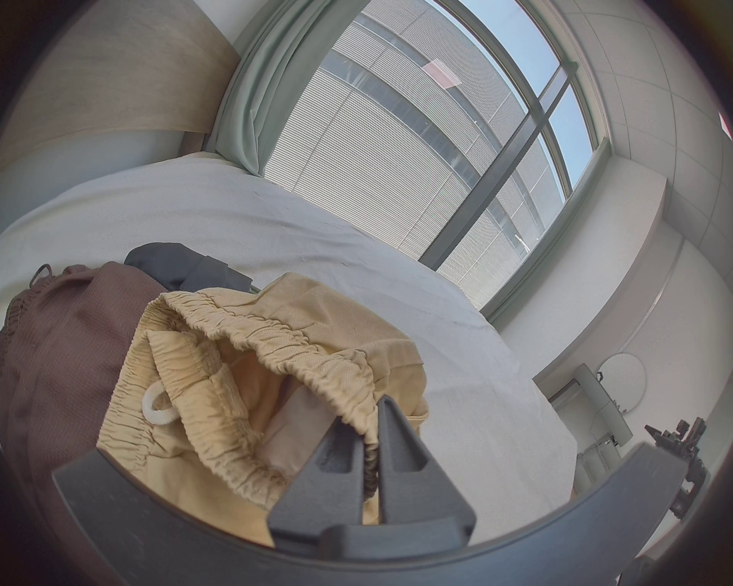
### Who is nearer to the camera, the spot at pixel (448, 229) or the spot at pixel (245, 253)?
The spot at pixel (245, 253).

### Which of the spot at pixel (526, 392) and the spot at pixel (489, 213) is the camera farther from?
The spot at pixel (489, 213).

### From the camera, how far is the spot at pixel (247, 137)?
0.63 m.

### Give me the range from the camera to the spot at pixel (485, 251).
1.54 m.

